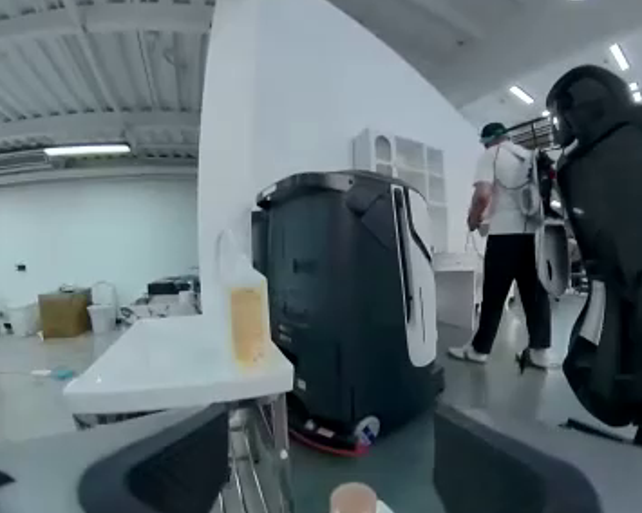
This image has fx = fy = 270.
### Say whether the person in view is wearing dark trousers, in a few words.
Yes, dark trousers.

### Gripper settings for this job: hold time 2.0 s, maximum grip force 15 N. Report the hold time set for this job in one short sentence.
The hold time is set to 2.0 s.

### What distance is the black machine located at x=346, y=329 from the camera at? Round it.
It's 3 feet away.

### how far away is point x=561, y=194 from the camera in this shot
Round it.
The camera is 2 feet from point x=561, y=194.

### Which is closer: point x=313, y=85, the standing person located at x=509, y=237?
Going with the standing person located at x=509, y=237.

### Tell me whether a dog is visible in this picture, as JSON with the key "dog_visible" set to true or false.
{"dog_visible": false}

### Check which of point x=353, y=35 and the orange soap dispenser located at x=250, y=315 is farther from the camera.
Point x=353, y=35 lies farther out.

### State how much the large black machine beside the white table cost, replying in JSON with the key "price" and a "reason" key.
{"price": null, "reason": "The price can't be determined from the photo."}

